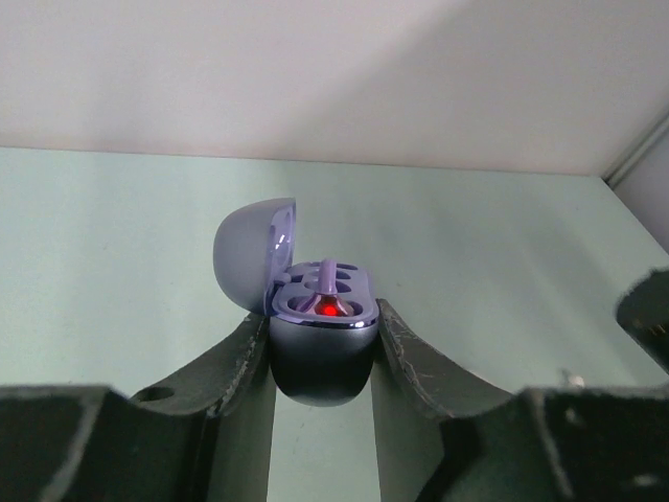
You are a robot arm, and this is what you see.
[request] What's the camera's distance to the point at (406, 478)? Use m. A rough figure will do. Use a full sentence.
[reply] Relative to the camera, the point at (406, 478) sits at a depth of 0.08 metres.
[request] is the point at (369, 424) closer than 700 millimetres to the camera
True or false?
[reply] true
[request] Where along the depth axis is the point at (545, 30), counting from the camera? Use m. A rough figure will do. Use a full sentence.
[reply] The point at (545, 30) has a depth from the camera of 0.66 metres.
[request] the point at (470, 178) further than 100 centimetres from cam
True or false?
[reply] false
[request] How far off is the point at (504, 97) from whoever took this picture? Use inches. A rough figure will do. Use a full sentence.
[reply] The point at (504, 97) is at a depth of 29 inches.
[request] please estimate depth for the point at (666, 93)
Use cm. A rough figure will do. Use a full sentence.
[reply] Relative to the camera, the point at (666, 93) sits at a depth of 83 centimetres.
